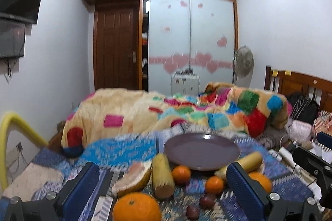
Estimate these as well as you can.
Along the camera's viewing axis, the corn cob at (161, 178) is 25 cm out.
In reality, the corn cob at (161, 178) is 4 cm wide.
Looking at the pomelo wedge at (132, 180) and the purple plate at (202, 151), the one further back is the purple plate.
